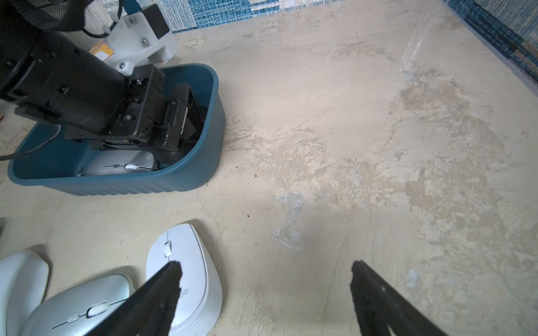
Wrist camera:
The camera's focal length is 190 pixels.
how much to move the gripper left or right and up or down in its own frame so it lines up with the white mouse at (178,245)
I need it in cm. 8.8 cm left, 6.2 cm down
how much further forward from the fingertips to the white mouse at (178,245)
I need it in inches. 2.8 in
